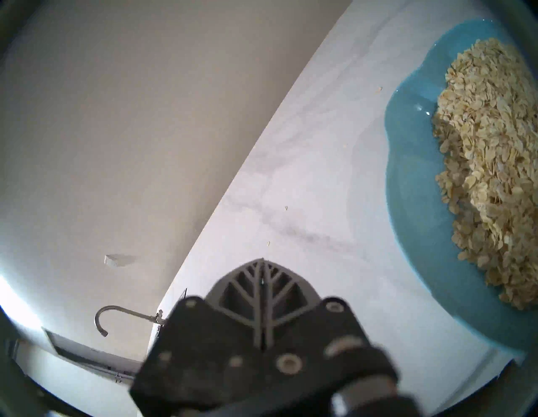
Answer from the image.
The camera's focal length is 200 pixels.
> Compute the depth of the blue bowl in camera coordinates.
11.9 centimeters
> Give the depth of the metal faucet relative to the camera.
81.6 centimeters
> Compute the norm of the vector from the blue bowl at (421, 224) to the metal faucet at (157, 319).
101.7 centimeters
